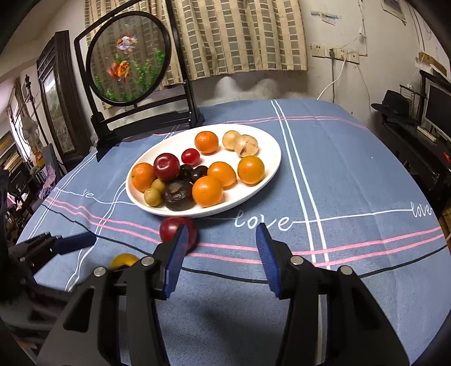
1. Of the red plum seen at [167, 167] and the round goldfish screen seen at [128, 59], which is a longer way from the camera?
the round goldfish screen
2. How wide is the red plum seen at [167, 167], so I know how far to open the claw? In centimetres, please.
3.5 centimetres
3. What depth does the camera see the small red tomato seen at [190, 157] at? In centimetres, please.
28.5 centimetres
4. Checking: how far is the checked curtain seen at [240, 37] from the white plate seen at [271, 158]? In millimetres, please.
826 millimetres
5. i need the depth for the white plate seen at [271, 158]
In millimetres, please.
249 millimetres
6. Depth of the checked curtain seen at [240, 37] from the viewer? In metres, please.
0.652 metres
